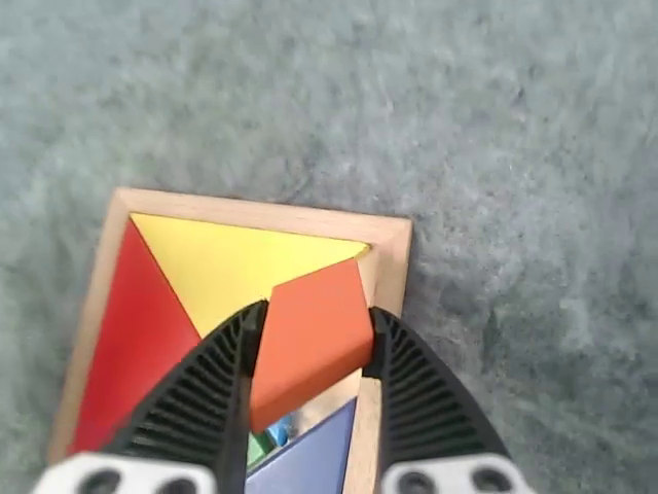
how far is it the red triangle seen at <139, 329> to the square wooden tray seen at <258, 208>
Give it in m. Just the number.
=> 0.064
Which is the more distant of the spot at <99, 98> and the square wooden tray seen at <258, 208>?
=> spot at <99, 98>
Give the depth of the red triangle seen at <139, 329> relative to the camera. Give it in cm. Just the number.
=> 17.5
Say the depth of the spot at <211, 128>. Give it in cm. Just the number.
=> 20.2
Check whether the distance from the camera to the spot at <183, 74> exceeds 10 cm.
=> Yes
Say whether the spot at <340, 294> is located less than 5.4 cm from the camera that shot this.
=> No
